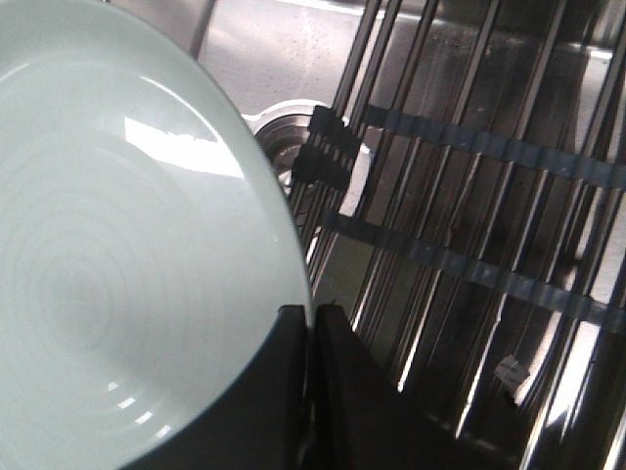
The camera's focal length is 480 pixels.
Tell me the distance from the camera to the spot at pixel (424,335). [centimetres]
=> 32.1 centimetres
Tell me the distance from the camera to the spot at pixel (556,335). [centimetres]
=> 29.8 centimetres
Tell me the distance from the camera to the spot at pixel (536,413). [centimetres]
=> 29.1 centimetres
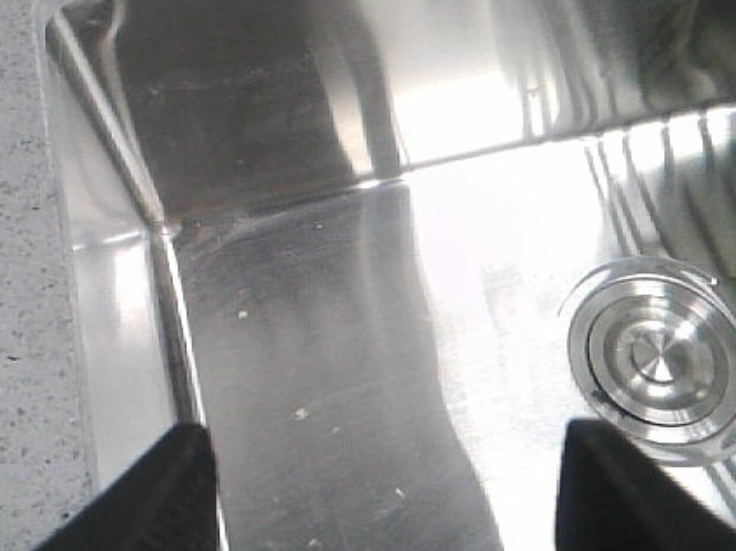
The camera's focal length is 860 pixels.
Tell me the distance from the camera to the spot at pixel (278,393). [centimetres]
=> 49.2 centimetres
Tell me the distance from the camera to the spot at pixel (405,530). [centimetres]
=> 46.2 centimetres
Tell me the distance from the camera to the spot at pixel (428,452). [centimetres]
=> 48.2 centimetres
